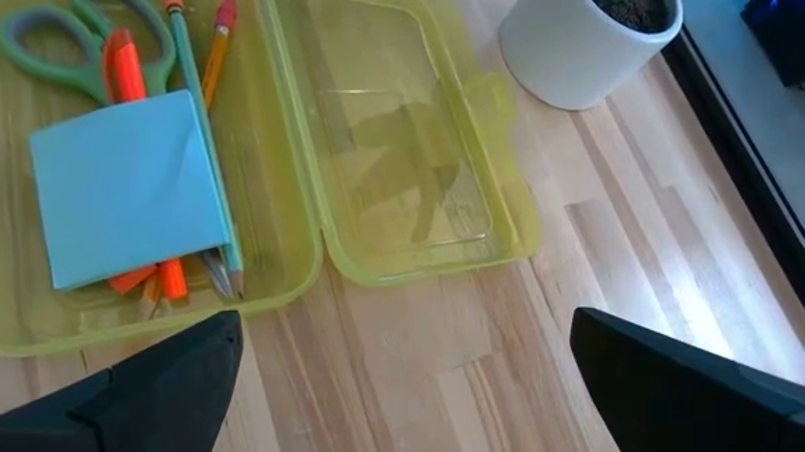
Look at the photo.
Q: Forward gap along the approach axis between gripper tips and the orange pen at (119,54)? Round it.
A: Roughly 14 cm ahead of the tips.
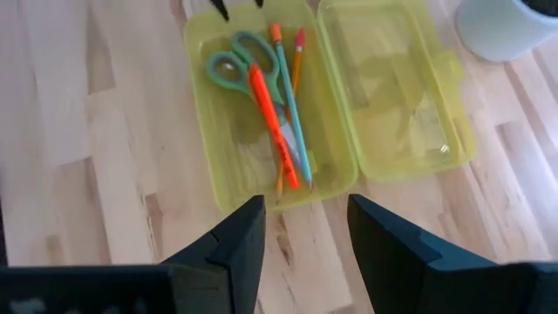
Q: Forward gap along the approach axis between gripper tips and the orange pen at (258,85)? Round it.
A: Roughly 21 cm ahead of the tips.
